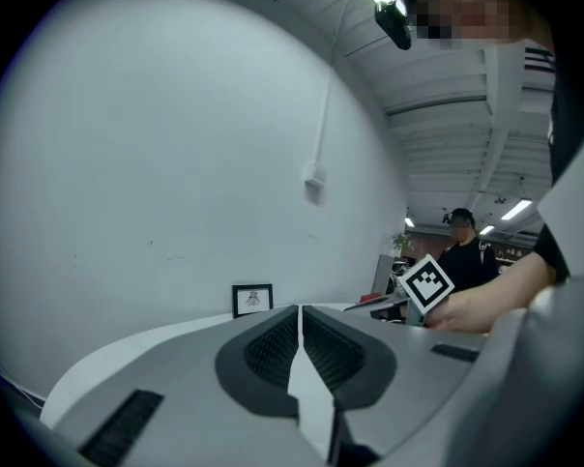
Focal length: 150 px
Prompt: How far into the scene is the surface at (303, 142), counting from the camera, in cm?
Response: 57.3 centimeters

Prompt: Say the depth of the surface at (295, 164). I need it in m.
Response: 0.563 meters

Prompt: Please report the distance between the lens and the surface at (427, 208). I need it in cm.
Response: 321.4 centimeters

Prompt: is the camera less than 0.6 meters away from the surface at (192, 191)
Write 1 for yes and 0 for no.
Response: 1

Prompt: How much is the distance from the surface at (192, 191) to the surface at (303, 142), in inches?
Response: 18.8 inches

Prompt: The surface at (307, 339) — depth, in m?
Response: 0.094 meters

